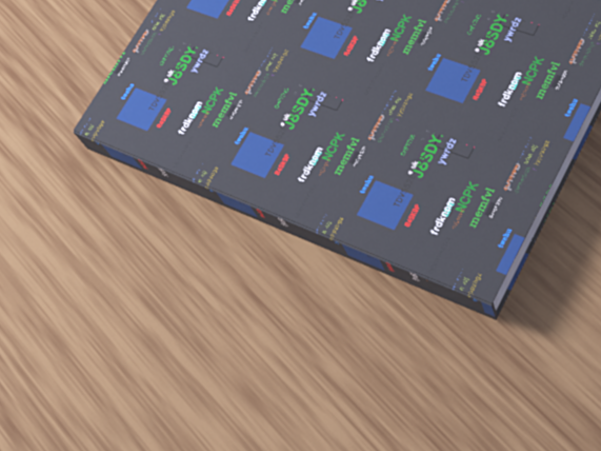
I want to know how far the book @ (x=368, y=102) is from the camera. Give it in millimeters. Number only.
618
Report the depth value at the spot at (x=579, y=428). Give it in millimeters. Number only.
543
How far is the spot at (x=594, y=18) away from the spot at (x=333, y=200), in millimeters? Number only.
159
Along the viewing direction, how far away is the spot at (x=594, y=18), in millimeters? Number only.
605
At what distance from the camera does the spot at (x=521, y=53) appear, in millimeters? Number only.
608
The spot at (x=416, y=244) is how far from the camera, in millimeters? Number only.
579
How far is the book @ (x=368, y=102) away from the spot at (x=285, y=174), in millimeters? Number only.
56
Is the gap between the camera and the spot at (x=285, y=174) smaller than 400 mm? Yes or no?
no
